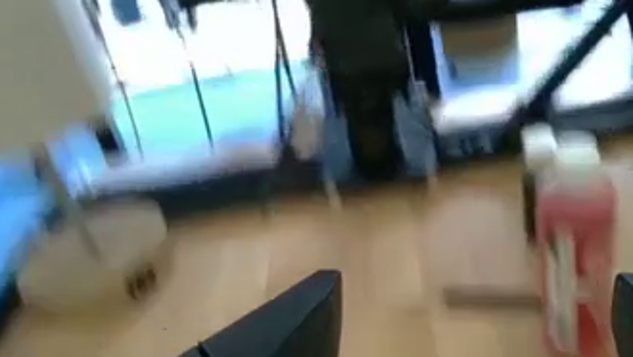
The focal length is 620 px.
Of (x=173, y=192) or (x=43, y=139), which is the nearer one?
(x=43, y=139)

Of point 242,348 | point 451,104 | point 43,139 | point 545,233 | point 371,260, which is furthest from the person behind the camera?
point 451,104

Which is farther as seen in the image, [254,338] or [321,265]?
[321,265]

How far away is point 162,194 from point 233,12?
0.459 meters

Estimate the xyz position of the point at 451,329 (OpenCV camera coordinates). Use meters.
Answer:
(0.106, 0.118, 0.474)

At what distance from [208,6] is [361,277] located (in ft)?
2.281

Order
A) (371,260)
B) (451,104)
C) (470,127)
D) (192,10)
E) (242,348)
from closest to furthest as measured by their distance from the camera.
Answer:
(242,348), (371,260), (470,127), (451,104), (192,10)

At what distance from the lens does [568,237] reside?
0.358 metres

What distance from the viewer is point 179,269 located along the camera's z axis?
0.631 metres

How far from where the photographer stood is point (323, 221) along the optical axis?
0.645 metres

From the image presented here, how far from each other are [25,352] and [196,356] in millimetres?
570

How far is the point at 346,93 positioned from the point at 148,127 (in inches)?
85.45

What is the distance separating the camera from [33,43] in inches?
19.49

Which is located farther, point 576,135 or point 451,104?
point 451,104

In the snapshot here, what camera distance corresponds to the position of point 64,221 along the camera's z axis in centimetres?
70.4

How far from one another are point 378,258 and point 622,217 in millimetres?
229

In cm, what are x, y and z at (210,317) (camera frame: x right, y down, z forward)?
(-9.0, 12.1, 55.8)

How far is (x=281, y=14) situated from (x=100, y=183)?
43.7cm

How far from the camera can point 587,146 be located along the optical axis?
0.353 m

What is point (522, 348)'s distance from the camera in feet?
1.448

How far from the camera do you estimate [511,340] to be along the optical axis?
450 millimetres

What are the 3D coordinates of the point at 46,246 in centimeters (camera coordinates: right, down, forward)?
(-25.9, 6.7, 65.5)

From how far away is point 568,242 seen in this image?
361mm
